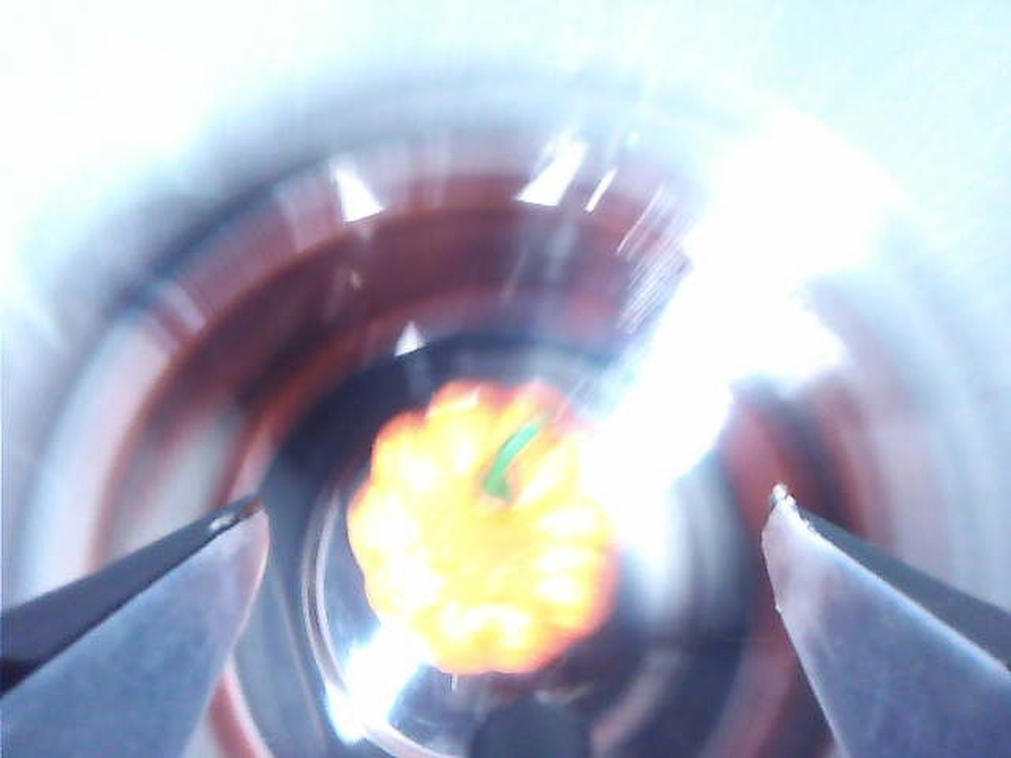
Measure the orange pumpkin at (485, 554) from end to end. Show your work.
True size ≈ 8.1 cm
Edges: (441, 388), (517, 672)
Size in pixels = √((517 - 441)² + (672 - 388)²) = 294 px
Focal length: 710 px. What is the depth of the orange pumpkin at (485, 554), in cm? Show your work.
Depth = focal length × true size / size in pixels = 710 × 8.1 / 294 = 19.6 cm
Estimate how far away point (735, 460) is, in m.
0.263
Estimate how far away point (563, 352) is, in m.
0.274
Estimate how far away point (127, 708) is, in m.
0.088
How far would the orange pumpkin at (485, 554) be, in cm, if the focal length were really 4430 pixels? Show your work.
Depth = focal length × true size / size in pixels = 4430 × 8.1 / 294 = 122.1 cm
